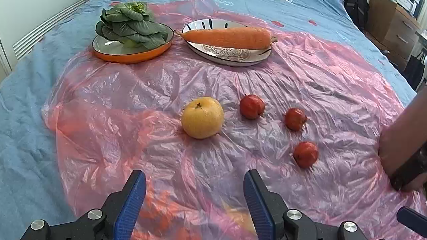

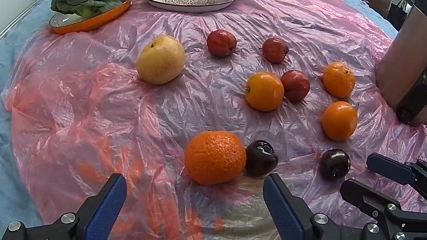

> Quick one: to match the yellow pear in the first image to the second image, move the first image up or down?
up
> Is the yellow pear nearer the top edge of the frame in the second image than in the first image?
yes
